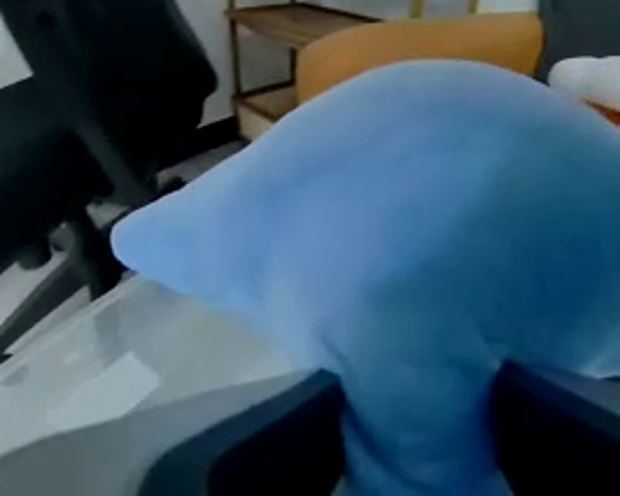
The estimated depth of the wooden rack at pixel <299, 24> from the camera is 838 mm.
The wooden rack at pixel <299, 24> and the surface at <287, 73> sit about 386 mm from each other.
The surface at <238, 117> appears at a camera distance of 1157 mm.
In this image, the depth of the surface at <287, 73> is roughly 1219 mm.
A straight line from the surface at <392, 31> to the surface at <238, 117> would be 893 mm long.
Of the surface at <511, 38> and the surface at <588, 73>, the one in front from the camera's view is the surface at <588, 73>.
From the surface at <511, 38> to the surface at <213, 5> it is 868 mm.
